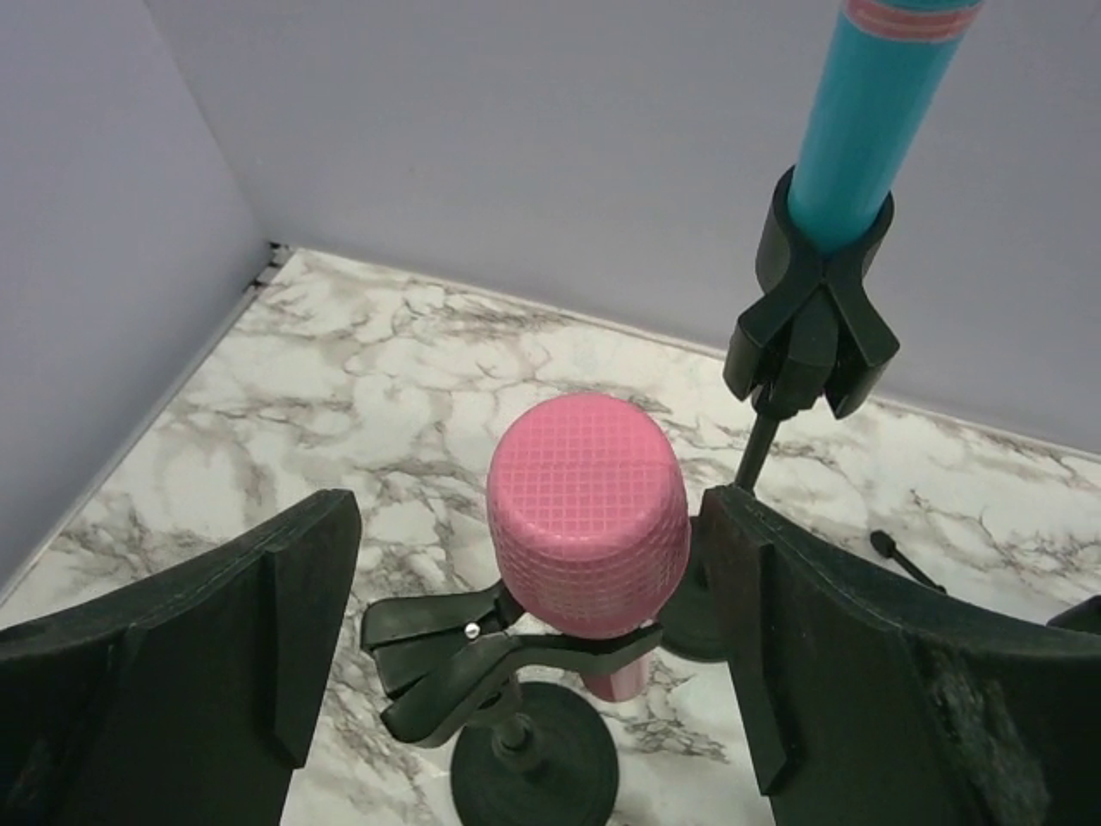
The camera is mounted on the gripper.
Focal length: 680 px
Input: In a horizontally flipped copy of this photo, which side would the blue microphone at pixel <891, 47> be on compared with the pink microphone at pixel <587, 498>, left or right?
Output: Left
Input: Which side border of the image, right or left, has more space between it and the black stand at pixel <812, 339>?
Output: Left
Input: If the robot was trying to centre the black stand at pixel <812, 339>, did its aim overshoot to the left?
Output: Yes
